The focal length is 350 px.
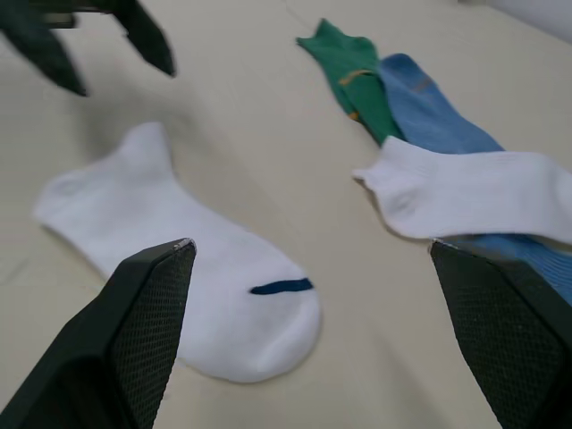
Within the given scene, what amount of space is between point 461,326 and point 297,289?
13.7 centimetres

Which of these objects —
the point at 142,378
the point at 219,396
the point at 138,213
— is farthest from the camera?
the point at 138,213

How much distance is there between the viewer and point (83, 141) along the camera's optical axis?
28.8 centimetres

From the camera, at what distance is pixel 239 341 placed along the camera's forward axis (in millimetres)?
187

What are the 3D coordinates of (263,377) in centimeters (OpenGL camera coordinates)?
(-1.2, -8.4, -17.7)

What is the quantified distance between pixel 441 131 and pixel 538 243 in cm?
13.1

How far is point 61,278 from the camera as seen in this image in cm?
20.6

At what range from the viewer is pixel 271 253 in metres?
0.232

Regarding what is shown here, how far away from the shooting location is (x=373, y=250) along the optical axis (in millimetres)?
246

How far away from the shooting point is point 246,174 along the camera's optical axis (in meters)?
0.283

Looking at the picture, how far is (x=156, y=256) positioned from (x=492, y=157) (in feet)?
1.020

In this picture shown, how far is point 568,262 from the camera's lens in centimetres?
25.2

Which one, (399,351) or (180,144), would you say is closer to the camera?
(399,351)

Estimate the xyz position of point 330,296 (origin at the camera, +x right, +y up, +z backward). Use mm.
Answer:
(28, -52, -217)

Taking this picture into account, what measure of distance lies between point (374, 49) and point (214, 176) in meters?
0.309

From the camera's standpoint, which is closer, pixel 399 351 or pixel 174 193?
pixel 399 351

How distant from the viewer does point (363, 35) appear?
1.640ft

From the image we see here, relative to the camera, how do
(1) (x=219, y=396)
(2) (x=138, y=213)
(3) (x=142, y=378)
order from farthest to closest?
(2) (x=138, y=213) → (1) (x=219, y=396) → (3) (x=142, y=378)

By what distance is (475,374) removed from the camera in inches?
3.12

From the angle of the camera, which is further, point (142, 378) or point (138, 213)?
point (138, 213)

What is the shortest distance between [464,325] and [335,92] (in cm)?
33.8

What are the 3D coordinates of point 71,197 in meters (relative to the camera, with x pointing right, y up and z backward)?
(-0.152, 0.010, -0.246)
